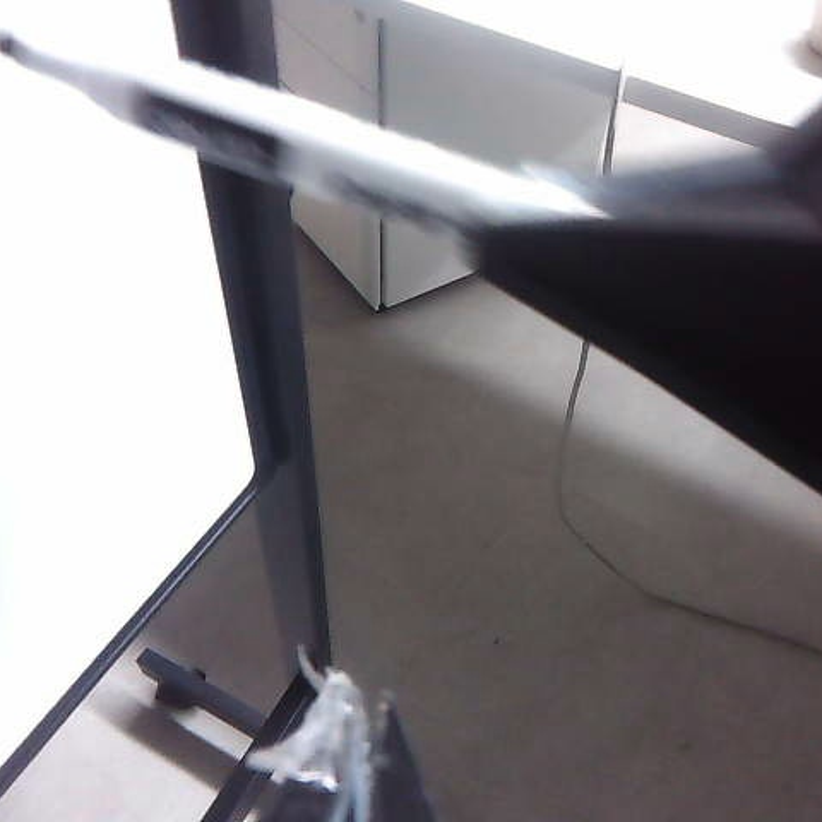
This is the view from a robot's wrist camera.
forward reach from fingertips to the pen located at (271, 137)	80 mm.
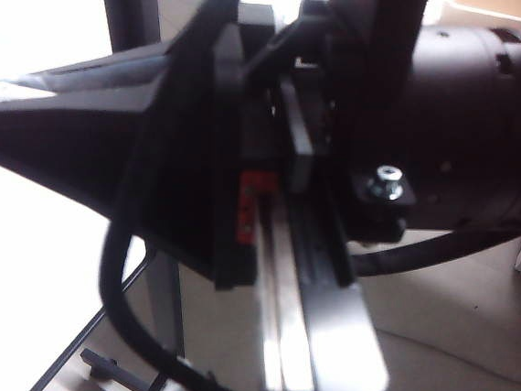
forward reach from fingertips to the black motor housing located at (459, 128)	27 mm.
